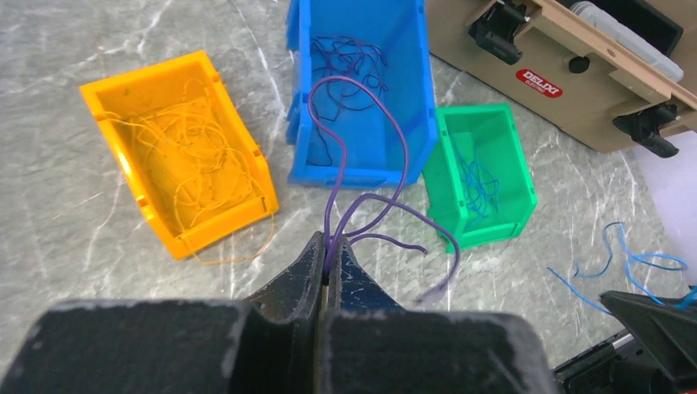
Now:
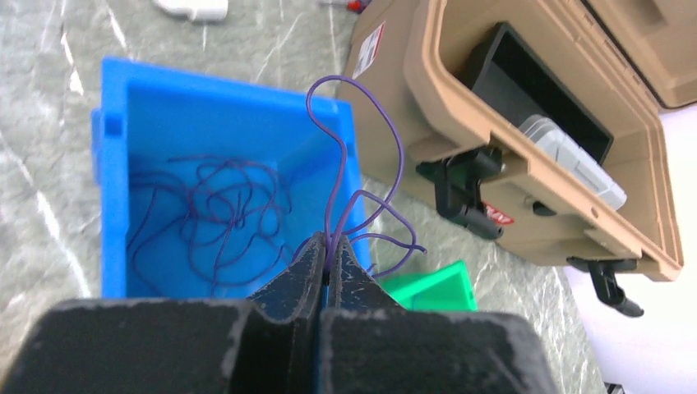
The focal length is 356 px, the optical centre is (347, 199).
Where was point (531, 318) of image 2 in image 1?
[593, 196]
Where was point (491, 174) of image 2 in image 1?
[519, 23]
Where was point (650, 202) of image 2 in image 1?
out of view
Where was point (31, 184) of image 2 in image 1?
[256, 43]
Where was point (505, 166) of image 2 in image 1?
[529, 17]
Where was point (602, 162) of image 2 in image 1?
[670, 52]
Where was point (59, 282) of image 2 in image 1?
[267, 90]
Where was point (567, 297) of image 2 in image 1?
[641, 192]
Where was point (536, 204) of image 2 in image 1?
[571, 61]
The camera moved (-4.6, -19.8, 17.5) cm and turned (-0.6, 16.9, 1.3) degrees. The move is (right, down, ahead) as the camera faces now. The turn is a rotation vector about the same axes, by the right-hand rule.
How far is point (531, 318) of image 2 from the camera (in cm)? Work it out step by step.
In image 1: (593, 196)
Lens distortion: small
Without the rotation = (593, 196) rotated by (0.6, -16.9, -1.3) degrees = (461, 189)
Parallax in y = 189 - 318 = -129 px
Pixels from centre = 189 - 199 = -10 px
Depth = (focal length · move down - pixels from centre · move ahead) / parallax = (356 · (-19.8) - (-10) · 17.5) / (-129) = (-7048.8 - (-175)) / (-129) = -6873.8 / (-129) = 53.3 cm
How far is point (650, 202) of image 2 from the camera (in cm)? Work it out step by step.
In image 1: out of view, so can't triangulate
Depth by eye ≈ 45.9 cm
